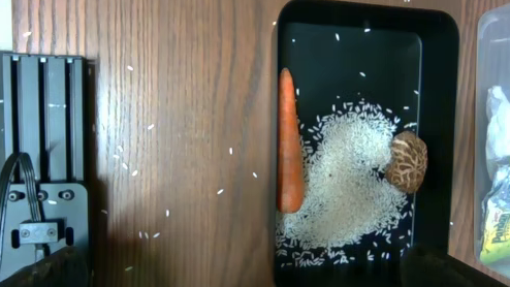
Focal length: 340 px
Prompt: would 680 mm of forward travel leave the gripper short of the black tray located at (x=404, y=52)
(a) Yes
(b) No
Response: (b) No

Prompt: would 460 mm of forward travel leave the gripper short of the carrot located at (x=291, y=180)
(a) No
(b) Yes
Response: (a) No

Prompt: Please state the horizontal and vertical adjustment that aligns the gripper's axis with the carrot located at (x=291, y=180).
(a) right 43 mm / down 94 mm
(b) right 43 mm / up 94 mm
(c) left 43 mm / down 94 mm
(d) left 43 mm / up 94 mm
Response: (a) right 43 mm / down 94 mm

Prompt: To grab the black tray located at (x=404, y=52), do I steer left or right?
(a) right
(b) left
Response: (a) right

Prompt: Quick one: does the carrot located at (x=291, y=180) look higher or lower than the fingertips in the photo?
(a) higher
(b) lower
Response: (a) higher

